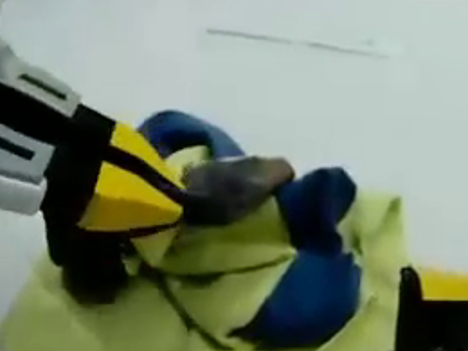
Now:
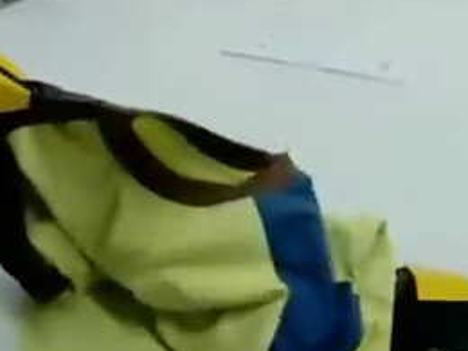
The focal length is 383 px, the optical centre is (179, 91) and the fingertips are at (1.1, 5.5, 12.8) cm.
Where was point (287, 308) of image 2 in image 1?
[284, 276]
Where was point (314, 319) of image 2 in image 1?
[314, 287]
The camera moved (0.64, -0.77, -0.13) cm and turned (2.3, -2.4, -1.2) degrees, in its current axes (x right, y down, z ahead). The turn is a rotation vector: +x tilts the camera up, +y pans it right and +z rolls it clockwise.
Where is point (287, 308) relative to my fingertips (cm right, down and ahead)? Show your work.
In image 1: (284, 276)
Lens distortion: too large to triangulate
Depth by eye ≈ 15.8 cm
Right of the camera ≈ 5.2 cm
Down from the camera ≈ 10.5 cm
From the fingertips = (right, down, depth) − fingertips = (5.2, 10.5, 15.8) − (1.1, 5.5, 12.8) = (4.1, 5.0, 3.0) cm
Between the fingers? no
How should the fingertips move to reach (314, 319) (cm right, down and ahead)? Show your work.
In image 1: (314, 287)
Lens distortion: too large to triangulate
Depth by eye ≈ 15.0 cm
Right of the camera ≈ 6.4 cm
Down from the camera ≈ 10.8 cm
From the fingertips = (right, down, depth) − fingertips = (6.4, 10.8, 15.0) − (1.1, 5.5, 12.8) = (5.3, 5.3, 2.2) cm
Between the fingers? no
